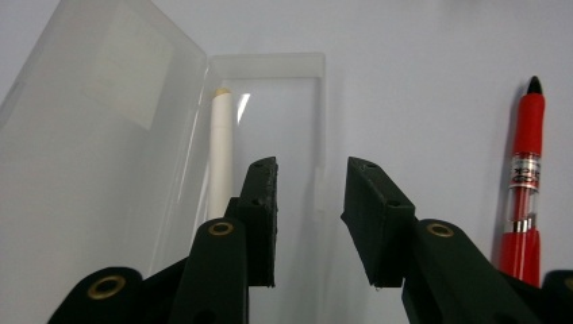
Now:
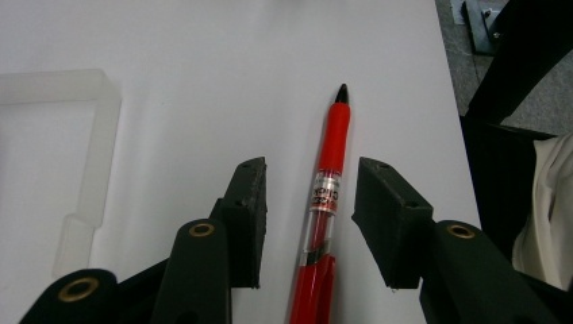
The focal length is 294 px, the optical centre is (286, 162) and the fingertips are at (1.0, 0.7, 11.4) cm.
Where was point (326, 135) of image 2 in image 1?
[518, 123]
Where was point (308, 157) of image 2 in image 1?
[498, 143]
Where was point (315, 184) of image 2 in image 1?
[514, 165]
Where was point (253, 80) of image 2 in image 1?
[438, 69]
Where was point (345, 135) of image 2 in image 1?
[541, 123]
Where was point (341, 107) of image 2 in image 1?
[535, 97]
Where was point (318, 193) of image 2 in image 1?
[522, 172]
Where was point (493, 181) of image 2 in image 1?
out of view
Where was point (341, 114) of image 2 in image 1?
[536, 103]
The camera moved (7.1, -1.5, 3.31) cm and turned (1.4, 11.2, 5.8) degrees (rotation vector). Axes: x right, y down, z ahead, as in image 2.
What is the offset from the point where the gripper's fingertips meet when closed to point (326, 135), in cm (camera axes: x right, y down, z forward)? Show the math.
In image 1: (518, 123)
Lens distortion: small
Corrected for the turn = (518, 123) rotated by (-1.4, -11.2, -5.8) degrees = (432, 117)
Parallax in x = 432 - 326 = 106 px
Pixels from centre = 432 - 286 = 146 px
Depth = (focal length * move right - pixels from centre * move ahead) / parallax = (294 * 7.1 - 146 * 3.31) / 106 = (2087.4 - 483.26) / 106 = 1604.14 / 106 = 15.1 cm
Right of the camera = (x - centre x) * depth / focal length = (326 - 286) * 15.1 / 294 = 2.1 cm
Down from the camera = (y - centre y) * depth / focal length = (135 - 162) * 15.1 / 294 = -1.4 cm
From the fingertips = (right, down, depth) - fingertips = (2.1, -1.4, 15.1) - (1.0, 0.7, 11.4) = (1.1, -2.1, 3.7) cm
Between the fingers? no
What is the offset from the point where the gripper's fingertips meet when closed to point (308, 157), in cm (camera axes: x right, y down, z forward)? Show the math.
In image 1: (498, 143)
Lens distortion: small
Corrected for the turn = (498, 143) rotated by (-1.4, -11.2, -5.8) degrees = (418, 136)
Parallax in x = 418 - 308 = 110 px
Pixels from centre = 418 - 286 = 132 px
Depth = (focal length * move right - pixels from centre * move ahead) / parallax = (294 * 7.1 - 132 * 3.31) / 110 = (2087.4 - 436.92) / 110 = 1650.48 / 110 = 15.0 cm
Right of the camera = (x - centre x) * depth / focal length = (308 - 286) * 15.0 / 294 = 1.1 cm
Down from the camera = (y - centre y) * depth / focal length = (157 - 162) * 15.0 / 294 = -0.3 cm
From the fingertips = (right, down, depth) - fingertips = (1.1, -0.3, 15.0) - (1.0, 0.7, 11.4) = (0.1, -1.0, 3.6) cm
Between the fingers? no
